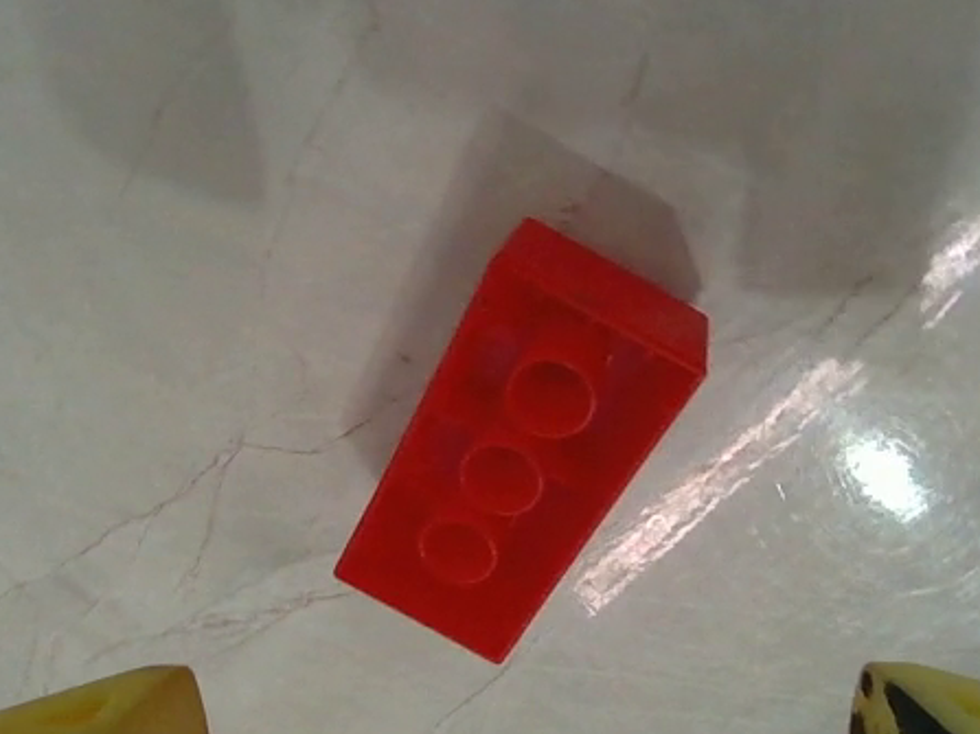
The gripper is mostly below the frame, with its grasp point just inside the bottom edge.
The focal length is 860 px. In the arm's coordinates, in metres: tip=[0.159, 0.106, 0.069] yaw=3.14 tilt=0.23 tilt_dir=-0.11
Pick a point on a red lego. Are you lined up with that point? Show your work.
Red lego: at (573, 364)
Going straight down, the gripper lands at: (582, 514)
Gap right in the picture ~ -0.002 m
Gap up in the picture ~ 0.025 m
Picture right, in the arm's axes = (cos(yaw), sin(yaw)) = (cos(3.14), sin(3.14)) = (-1.000, 0.002)
Picture up, in the arm's axes = (-sin(yaw), cos(yaw)) = (-0.002, -1.000)
Move = gap right * picture right + gap up * picture up = -0.002 * (-1.000, 0.002) + 0.025 * (-0.002, -1.000) = (0.002, -0.025) m
New position = tip + move = (0.159, 0.106) + (0.002, -0.025) = (0.161, 0.081) m
Length of the move = sqrt(0.002**2 + (-0.025)**2) = 0.025 m
Lined up (within 0.02 m)? 0.025 >= 0.02, so no
